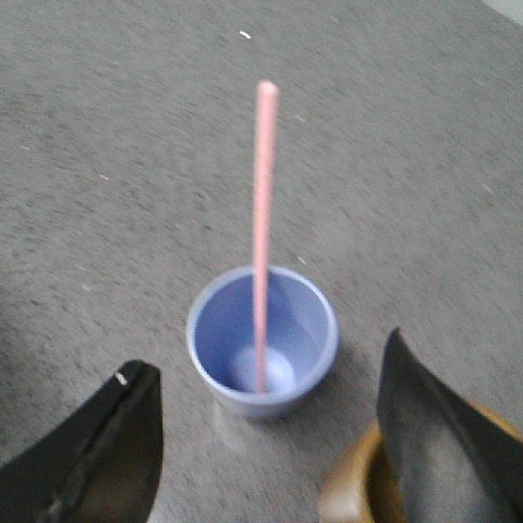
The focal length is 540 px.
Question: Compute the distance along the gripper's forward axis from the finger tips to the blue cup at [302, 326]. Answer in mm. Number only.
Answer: 195

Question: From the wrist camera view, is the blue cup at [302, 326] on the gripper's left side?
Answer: No.

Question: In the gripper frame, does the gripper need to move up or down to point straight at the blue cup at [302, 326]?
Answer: down

